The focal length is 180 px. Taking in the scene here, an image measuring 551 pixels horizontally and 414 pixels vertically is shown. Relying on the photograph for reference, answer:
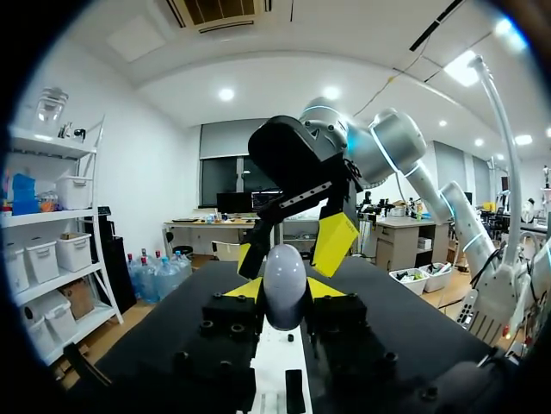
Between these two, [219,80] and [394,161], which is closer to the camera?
[394,161]

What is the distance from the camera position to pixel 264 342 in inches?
10.08

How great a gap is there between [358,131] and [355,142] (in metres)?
0.025

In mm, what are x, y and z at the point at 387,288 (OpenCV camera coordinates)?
(297, 222, 422)

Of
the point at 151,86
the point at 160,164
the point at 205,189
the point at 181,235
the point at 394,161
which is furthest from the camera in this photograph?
the point at 205,189

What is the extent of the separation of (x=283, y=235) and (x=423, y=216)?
202.8 centimetres

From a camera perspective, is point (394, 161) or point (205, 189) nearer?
point (394, 161)

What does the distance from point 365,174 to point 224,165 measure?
3.125 m

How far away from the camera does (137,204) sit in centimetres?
172.4

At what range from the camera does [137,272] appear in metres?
1.278

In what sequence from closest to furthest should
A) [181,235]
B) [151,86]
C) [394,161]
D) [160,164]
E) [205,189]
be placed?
[394,161] < [151,86] < [160,164] < [181,235] < [205,189]

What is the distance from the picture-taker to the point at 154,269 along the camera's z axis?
1350mm

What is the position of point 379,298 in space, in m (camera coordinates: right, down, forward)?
(0.245, 0.226, 0.380)

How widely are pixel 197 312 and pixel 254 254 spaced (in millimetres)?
299

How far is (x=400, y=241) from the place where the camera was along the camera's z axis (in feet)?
5.144

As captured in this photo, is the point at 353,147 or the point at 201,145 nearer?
the point at 353,147

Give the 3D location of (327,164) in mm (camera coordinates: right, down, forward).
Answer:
(43, -45, 170)

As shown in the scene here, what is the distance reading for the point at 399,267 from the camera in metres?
1.560

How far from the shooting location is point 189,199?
297.7cm

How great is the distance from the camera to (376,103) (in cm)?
212.8

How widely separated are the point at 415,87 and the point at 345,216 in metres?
2.645

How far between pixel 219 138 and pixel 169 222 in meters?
1.733

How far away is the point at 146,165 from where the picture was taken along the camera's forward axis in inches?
73.71
